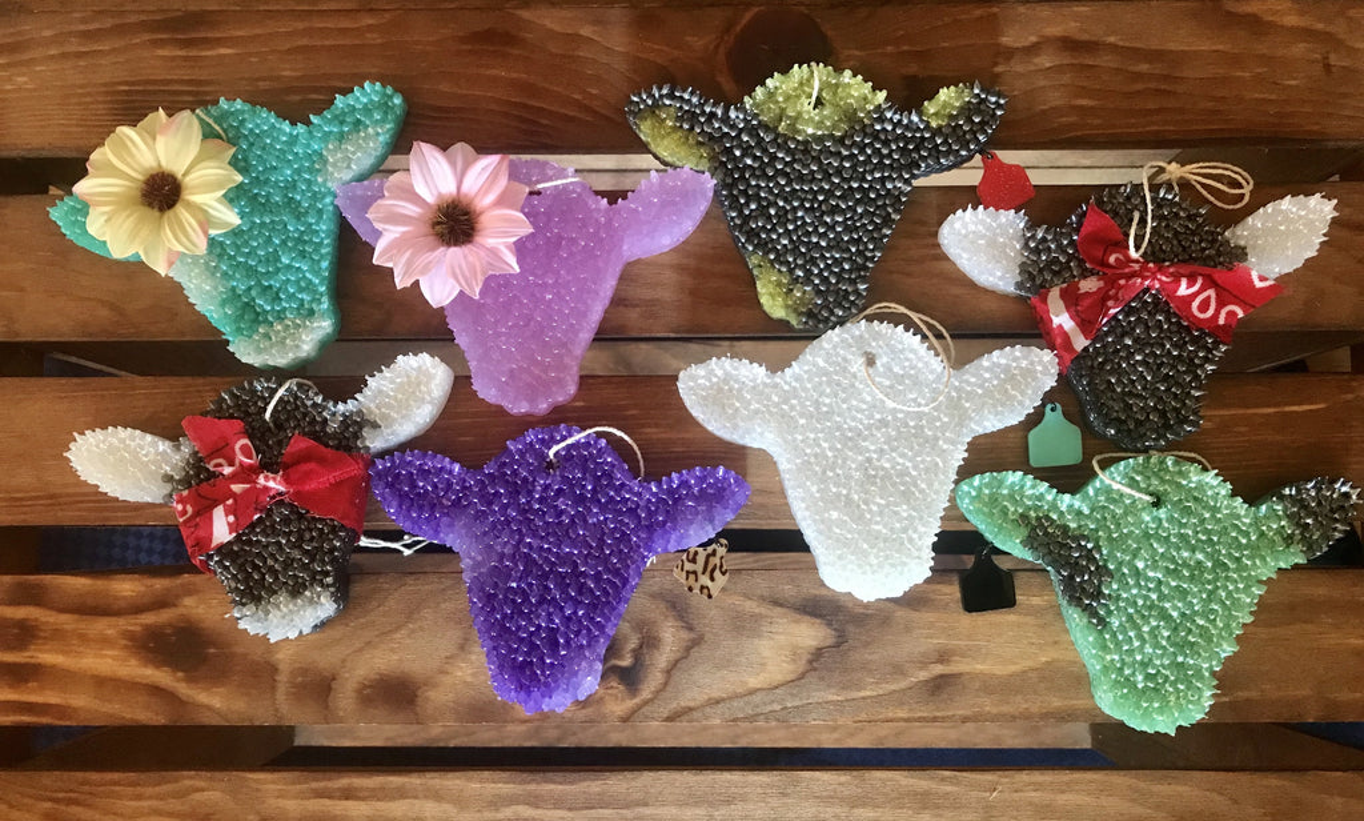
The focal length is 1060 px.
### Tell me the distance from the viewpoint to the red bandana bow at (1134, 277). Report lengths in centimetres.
About 32.1 cm from the camera.

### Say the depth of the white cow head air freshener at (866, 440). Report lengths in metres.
The camera is 0.326 m from the white cow head air freshener at (866, 440).

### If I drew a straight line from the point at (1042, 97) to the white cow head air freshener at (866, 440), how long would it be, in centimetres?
Straight line: 12.8 cm.

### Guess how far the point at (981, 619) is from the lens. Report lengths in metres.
Approximately 0.343 m.

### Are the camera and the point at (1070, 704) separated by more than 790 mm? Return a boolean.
false

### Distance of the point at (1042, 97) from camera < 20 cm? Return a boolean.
false

